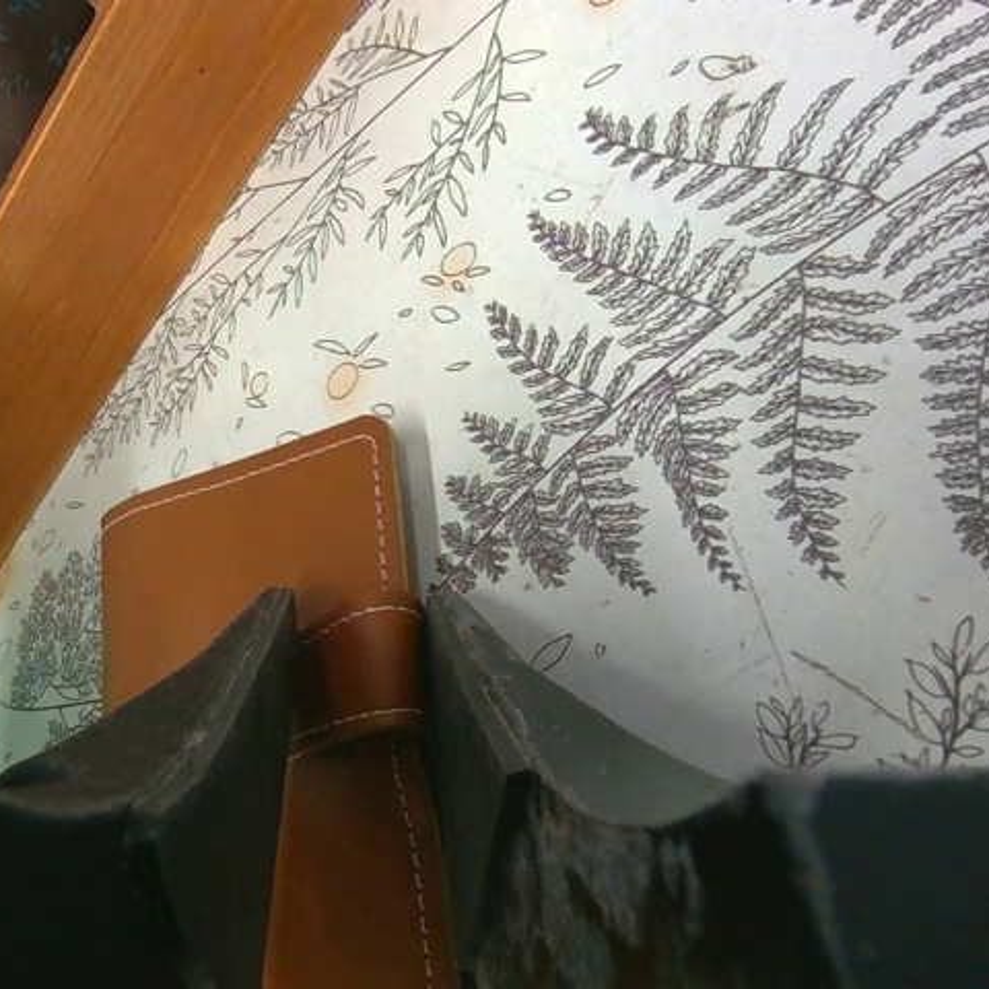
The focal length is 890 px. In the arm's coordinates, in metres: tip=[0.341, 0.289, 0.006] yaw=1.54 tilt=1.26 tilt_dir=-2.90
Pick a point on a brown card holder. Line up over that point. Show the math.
Brown card holder: pixel (283, 520)
Going straight down, the gripper lands at: (362, 614)
Error right in the picture ≈ -0.016 m
Error up in the picture ≈ 0.019 m
Picture right, in the arm's axes = (cos(yaw), sin(yaw)) = (cos(1.54), sin(1.54)) = (0.031, 1.000)
Picture up, in the arm's axes = (-sin(yaw), cos(yaw)) = (-1.000, 0.031)
Move = error right * picture right + error up * picture up = -0.016 * (0.031, 1.000) + 0.019 * (-1.000, 0.031) = (-0.019, -0.015) m
Target = tip + move = (0.341, 0.289) + (-0.019, -0.015) = (0.322, 0.274) m
Length of the move = sqrt((-0.019)^2 + (-0.015)^2) = 0.024 m
Lined up already (within 0.02 m)? 0.024 >= 0.02, so no
